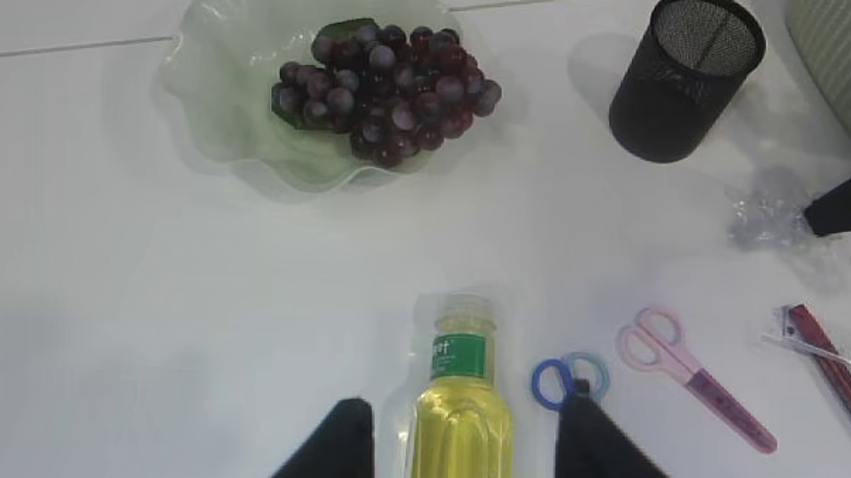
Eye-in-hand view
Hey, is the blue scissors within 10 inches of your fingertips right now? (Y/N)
N
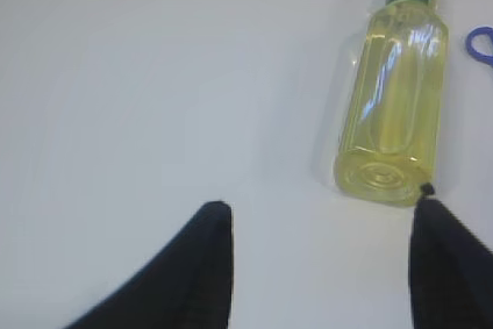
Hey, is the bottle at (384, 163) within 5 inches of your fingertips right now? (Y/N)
N
